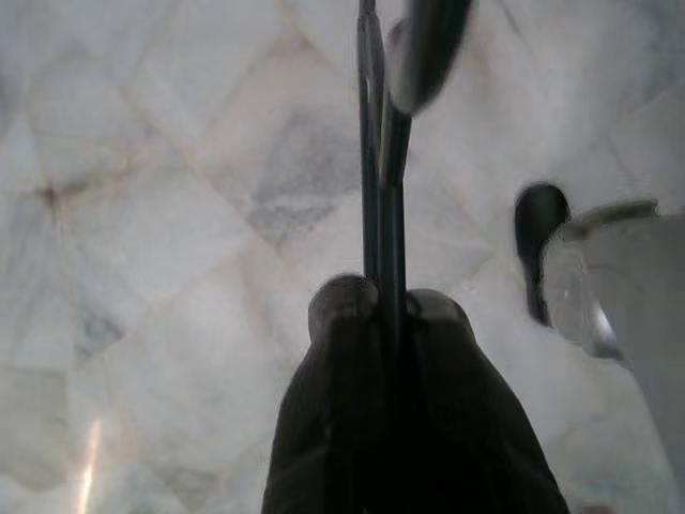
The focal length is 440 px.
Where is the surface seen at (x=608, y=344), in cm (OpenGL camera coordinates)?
(15.9, -5.4, -26.5)

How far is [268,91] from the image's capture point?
61.7cm

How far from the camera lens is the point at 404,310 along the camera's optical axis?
0.271 ft

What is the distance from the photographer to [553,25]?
552 millimetres

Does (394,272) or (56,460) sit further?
(56,460)

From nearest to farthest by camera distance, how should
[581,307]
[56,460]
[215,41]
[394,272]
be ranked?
1. [394,272]
2. [581,307]
3. [215,41]
4. [56,460]

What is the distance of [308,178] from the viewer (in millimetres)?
632

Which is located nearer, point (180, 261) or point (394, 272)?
point (394, 272)

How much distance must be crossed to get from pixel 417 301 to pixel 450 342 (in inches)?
0.51

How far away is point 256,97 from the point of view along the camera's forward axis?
2.037 feet

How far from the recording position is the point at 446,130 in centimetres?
59.2

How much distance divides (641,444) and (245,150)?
27.95 inches

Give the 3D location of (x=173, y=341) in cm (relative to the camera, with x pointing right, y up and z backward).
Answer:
(-28.4, -13.8, -70.6)

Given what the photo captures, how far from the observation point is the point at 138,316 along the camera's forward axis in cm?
70.8

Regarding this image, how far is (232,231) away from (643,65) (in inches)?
23.42

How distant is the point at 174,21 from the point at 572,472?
887 millimetres

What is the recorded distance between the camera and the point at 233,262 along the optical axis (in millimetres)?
669

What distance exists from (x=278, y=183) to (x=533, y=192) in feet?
1.16

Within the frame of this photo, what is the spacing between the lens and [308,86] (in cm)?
60.8

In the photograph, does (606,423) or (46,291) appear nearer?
(606,423)

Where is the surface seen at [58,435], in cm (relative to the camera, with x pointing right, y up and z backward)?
(-53.2, -32.7, -78.9)

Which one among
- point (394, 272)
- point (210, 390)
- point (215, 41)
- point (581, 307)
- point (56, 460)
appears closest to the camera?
point (394, 272)

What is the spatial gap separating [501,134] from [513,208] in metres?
0.10
